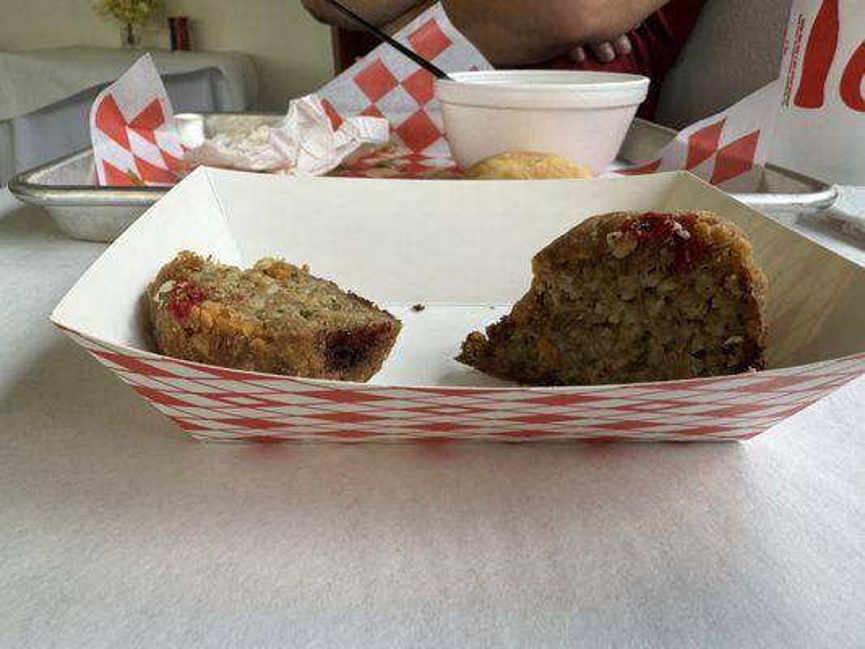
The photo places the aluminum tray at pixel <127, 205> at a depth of 14.5 inches.
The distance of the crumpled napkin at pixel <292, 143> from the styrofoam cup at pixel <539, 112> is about 4.0 inches.
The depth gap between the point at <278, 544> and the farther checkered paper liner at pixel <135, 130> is 8.0 inches.
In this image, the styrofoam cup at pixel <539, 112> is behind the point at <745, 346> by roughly 6.3 inches.
